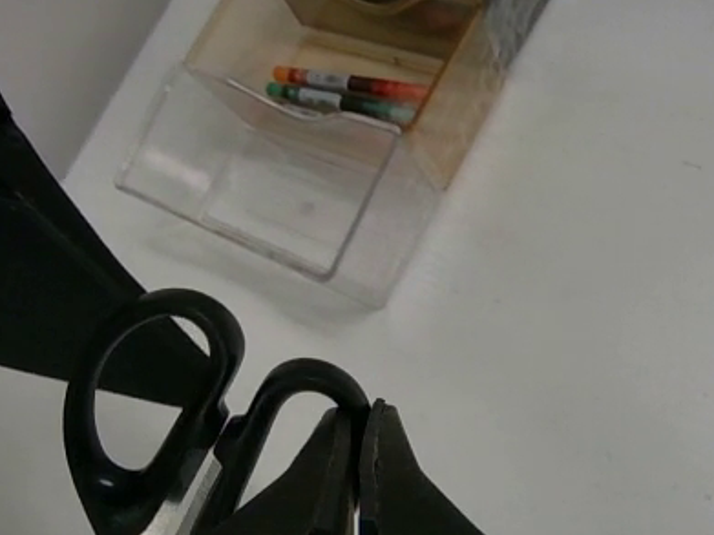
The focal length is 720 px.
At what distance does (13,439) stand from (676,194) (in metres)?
0.418

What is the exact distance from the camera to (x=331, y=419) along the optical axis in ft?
0.437

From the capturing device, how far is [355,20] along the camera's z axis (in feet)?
1.478

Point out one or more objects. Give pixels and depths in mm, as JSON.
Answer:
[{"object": "red pen", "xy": [351, 83], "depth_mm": 445}]

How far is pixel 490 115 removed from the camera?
40.8 centimetres

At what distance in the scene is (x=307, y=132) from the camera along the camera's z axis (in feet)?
1.475

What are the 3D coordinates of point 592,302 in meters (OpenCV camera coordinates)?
(0.113, 0.017, 0.342)

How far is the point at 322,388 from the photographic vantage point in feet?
0.469

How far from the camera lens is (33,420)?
46.1cm

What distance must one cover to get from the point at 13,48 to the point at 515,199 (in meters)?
0.366

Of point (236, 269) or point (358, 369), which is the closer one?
point (358, 369)

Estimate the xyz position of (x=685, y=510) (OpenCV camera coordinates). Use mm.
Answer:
(139, 102, 290)

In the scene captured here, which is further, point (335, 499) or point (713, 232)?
point (713, 232)

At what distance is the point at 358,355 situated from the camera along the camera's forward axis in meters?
0.383

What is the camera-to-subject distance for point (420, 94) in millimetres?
420

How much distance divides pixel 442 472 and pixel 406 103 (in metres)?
0.210

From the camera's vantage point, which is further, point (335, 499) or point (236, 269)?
point (236, 269)
